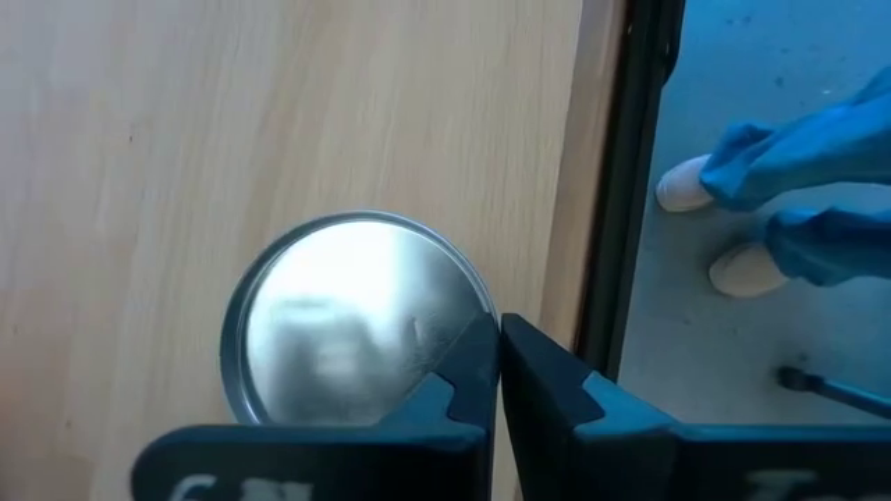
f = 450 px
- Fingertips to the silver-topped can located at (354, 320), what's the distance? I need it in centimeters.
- 3.8 cm.
